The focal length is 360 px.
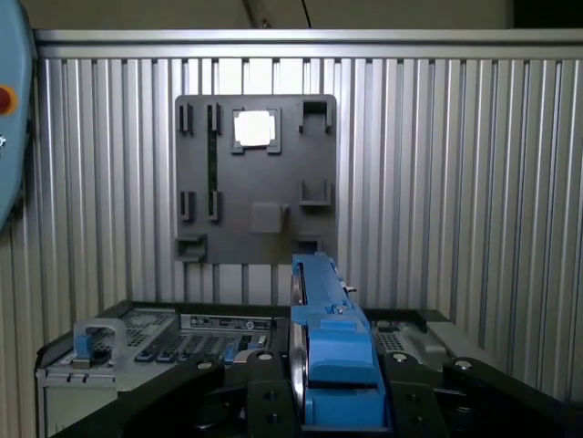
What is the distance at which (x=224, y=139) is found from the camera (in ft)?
1.498

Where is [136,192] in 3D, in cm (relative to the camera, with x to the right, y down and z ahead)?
(-20.3, -4.2, 47.2)

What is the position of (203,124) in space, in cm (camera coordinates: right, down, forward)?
(-11.0, -12.6, 45.5)

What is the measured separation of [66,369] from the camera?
12.50 inches

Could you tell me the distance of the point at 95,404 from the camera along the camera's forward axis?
0.319 meters

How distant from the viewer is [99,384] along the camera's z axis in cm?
31.5

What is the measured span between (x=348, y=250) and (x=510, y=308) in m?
0.228

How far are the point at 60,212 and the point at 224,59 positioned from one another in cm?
29.5

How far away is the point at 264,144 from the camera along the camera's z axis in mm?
448

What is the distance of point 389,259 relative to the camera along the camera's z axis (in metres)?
0.469

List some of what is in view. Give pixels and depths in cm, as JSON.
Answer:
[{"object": "blue rail", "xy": [332, 357], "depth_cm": 10.8}]

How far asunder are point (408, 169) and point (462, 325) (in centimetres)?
21.6

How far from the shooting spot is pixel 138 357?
336mm

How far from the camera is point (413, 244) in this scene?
0.467 metres

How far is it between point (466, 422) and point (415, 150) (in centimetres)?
40.1
